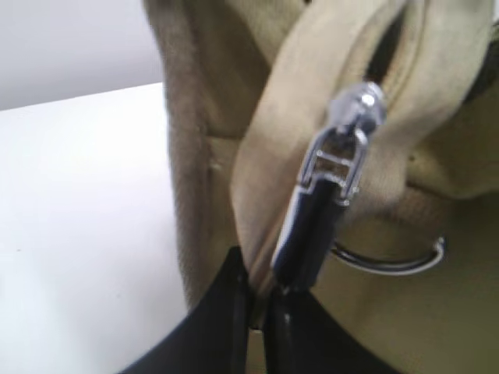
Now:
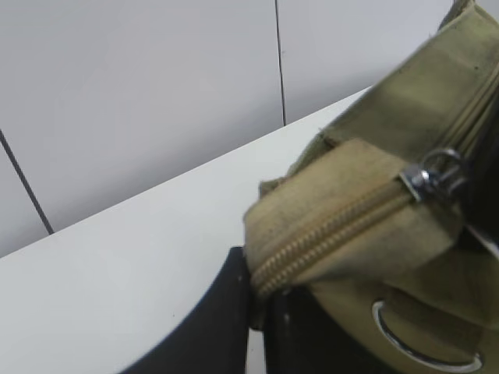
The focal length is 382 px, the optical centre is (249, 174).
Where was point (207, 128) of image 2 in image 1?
[109, 54]
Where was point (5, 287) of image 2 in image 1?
out of view
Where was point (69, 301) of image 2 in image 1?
out of view
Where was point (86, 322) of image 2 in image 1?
out of view
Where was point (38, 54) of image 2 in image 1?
out of view
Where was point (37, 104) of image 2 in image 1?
out of view
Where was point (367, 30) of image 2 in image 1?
out of view
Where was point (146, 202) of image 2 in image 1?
[14, 120]
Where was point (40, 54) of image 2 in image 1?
out of view
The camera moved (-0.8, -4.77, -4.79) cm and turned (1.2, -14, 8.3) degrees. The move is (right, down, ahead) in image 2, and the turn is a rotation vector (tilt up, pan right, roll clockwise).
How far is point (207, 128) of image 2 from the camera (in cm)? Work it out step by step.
Same point in image 1: (109, 54)
Lens distortion: small
Without the rotation = (109, 54) rotated by (-1.2, 14, -8.3) degrees = (194, 83)
Disparity in y = 83 - 128 = -45 px
Pixels from centre = 83 - 174 = -91 px
Depth = (focal length * move down - pixels from centre * move ahead) / disparity = (382 * (-4.77) - (-91) * (-4.79)) / (-45) = (-1822.14 - 435.89) / (-45) = -2258.03 / (-45) = 50.2 cm
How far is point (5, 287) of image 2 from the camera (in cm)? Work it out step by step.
Same point in image 1: out of view, so can't triangulate
Depth by eye ≈ 35.5 cm
